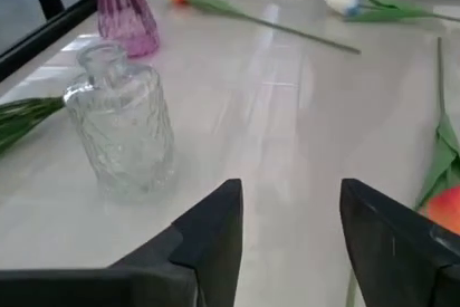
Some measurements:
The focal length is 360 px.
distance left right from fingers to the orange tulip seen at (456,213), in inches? right: 4.4
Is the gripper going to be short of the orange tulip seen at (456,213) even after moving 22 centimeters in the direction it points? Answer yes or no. No
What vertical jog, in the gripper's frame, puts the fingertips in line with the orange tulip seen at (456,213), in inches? down: 2.6
